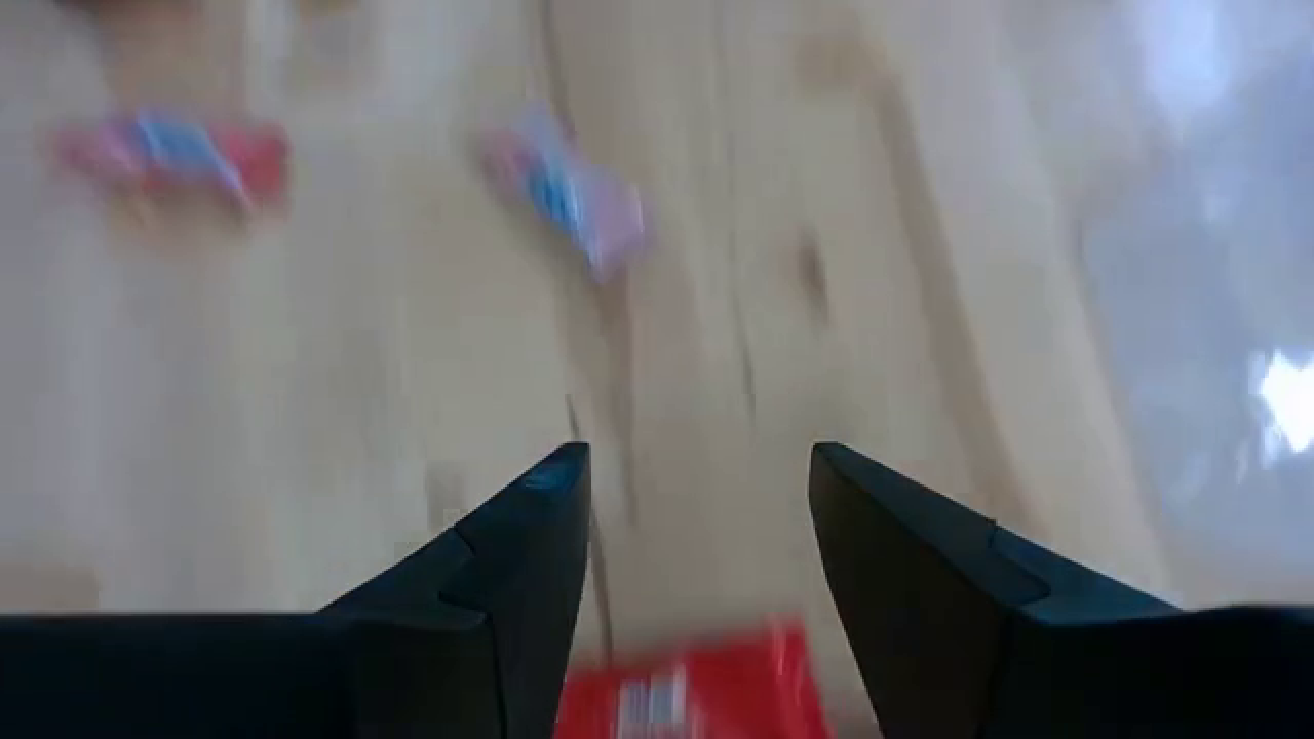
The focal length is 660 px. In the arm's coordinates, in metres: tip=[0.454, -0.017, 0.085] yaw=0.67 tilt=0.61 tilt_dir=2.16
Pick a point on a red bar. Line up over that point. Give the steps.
Red bar: at (688, 696)
Where the gripper would land: (677, 506)
Offset right in the picture ≈ 0.002 m
Offset up in the picture ≈ -0.049 m
Picture right, in the arm's axes = (cos(yaw), sin(yaw)) = (cos(0.67), sin(0.67)) = (0.784, 0.621)
Picture up, in the arm's axes = (-sin(yaw), cos(yaw)) = (-0.621, 0.784)
Move = offset right * picture right + offset up * picture up = 0.002 * (0.784, 0.621) + (-0.049) * (-0.621, 0.784) = (0.032, -0.037) m
Goal = tip + move = (0.454, -0.017) + (0.032, -0.037) = (0.486, -0.054) m
Distance to move = sqrt(0.032^2 + (-0.037)^2) = 0.049 m
Already lined up (within 0.02 m)? 0.049 >= 0.02, so no
